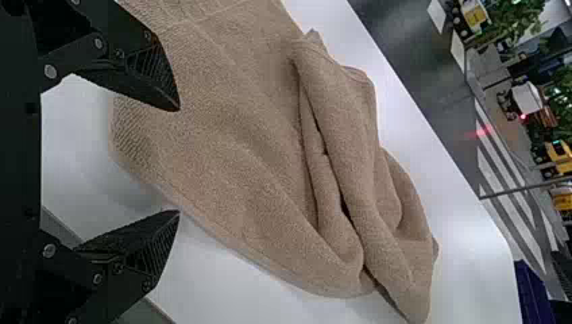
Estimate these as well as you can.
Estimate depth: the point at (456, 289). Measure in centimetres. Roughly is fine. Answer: Approximately 47 cm
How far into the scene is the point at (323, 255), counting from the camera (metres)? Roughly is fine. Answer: Approximately 0.26 m
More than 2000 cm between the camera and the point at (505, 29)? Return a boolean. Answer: False
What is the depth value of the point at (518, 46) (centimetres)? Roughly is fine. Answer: Approximately 724 cm
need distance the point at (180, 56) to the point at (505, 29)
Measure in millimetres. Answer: Approximately 8944 mm
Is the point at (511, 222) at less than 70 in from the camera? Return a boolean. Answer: False
